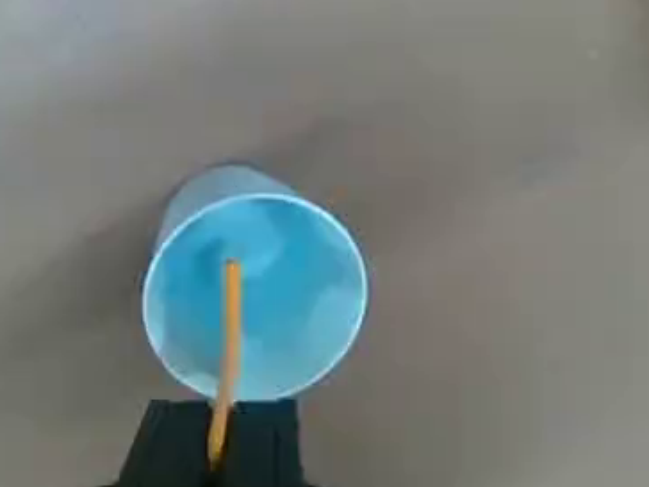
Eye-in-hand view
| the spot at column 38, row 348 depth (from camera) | 0.30 m |
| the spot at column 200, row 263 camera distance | 0.29 m |
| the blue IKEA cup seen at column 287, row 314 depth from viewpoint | 0.28 m |
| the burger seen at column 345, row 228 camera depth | Not in the image |
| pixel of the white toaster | No white toaster visible |
